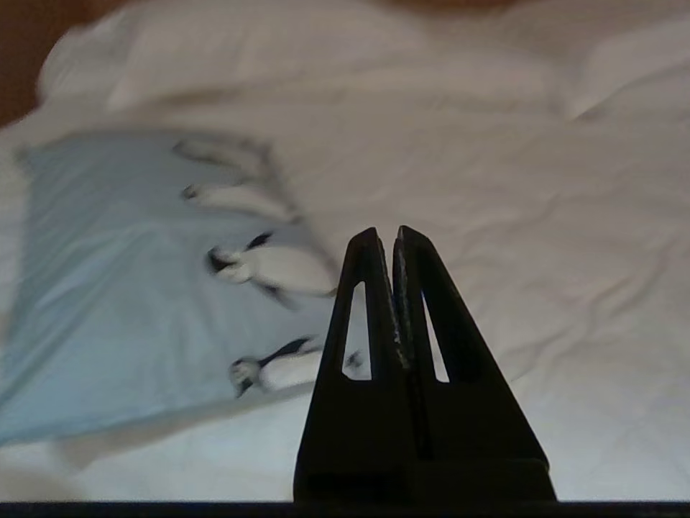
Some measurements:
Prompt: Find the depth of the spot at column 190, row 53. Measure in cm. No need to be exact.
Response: roughly 101 centimeters

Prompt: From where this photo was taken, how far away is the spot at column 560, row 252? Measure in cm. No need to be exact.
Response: roughly 69 centimeters

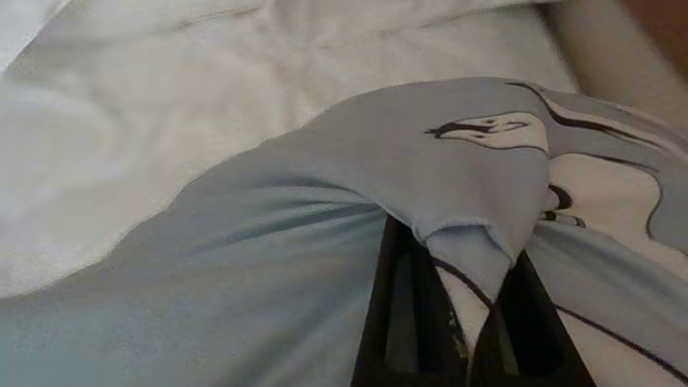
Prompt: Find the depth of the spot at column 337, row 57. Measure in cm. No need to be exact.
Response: roughly 83 centimeters

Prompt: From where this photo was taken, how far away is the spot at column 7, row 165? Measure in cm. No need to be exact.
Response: roughly 73 centimeters

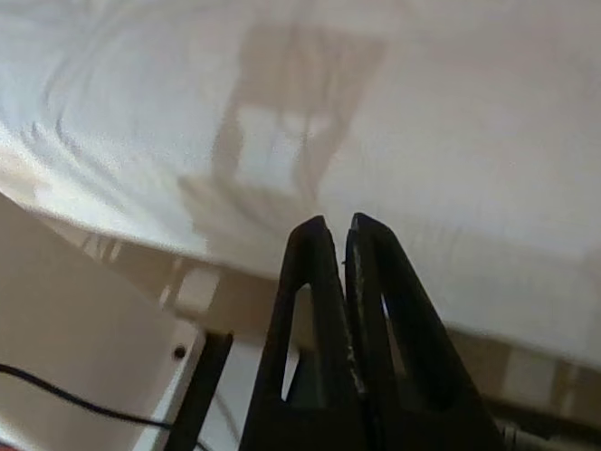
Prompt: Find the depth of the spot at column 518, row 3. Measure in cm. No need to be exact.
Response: roughly 54 centimeters

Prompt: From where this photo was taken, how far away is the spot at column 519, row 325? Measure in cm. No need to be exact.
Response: roughly 53 centimeters

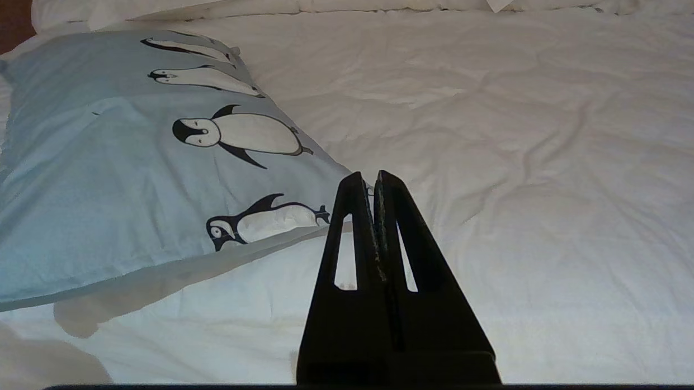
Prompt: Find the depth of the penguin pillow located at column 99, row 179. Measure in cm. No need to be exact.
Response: roughly 30 centimeters

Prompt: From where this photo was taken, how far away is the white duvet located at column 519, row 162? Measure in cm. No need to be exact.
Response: roughly 54 centimeters

